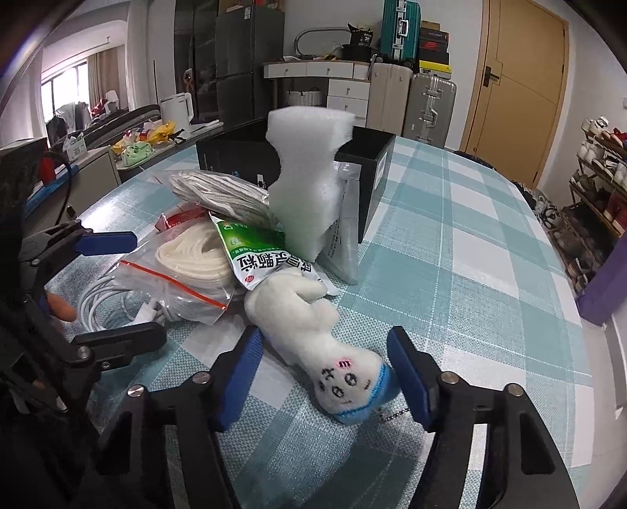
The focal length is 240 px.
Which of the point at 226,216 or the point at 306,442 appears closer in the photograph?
the point at 306,442

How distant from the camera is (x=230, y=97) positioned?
1.80 meters

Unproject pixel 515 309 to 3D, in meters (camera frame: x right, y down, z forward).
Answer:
(0.164, 0.033, 0.158)

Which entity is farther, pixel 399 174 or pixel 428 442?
pixel 399 174

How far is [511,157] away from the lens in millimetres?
1595

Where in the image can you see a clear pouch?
(344, 234)

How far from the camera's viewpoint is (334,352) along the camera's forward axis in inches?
3.96

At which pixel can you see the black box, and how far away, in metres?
[372,172], 0.155 metres

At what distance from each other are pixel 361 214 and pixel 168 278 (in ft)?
0.46

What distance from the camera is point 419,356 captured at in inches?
3.40

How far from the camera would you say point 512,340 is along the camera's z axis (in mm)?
137

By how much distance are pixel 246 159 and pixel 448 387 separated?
0.686 feet

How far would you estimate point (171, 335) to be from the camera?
12.8 cm

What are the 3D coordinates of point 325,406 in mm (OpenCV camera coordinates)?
(0, 62, 99)

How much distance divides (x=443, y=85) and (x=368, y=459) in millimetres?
1962

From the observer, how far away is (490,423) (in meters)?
0.06

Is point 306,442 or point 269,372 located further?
point 269,372

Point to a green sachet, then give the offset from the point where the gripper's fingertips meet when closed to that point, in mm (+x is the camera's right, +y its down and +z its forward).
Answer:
(250, 250), offset (-42, -48, -1)

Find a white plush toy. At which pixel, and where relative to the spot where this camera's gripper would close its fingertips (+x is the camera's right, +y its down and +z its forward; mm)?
[313, 333], offset (-6, -8, -23)

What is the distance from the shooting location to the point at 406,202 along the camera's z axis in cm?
26.2

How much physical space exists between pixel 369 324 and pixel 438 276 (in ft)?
0.26
